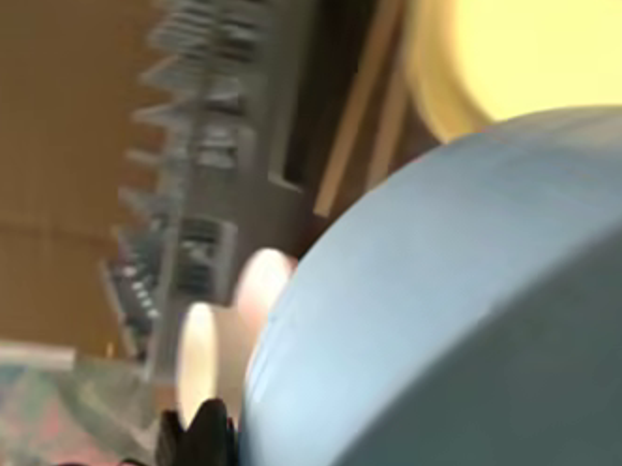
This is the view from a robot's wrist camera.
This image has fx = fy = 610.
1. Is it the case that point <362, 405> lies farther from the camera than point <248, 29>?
Nope
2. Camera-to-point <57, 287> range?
98.2 cm
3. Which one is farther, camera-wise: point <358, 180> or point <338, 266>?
Point <358, 180>
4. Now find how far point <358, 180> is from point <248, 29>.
13.9 cm
